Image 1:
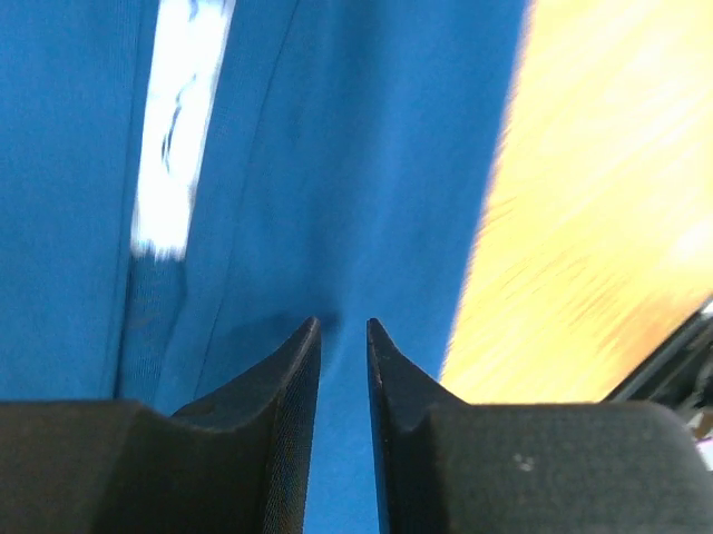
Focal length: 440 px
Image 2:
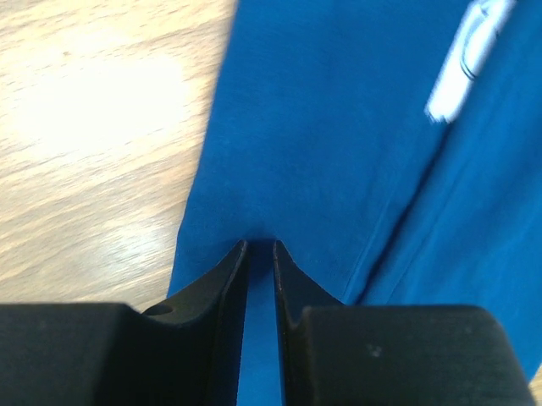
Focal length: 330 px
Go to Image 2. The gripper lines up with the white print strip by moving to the right.
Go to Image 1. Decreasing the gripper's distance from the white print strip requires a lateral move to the left.
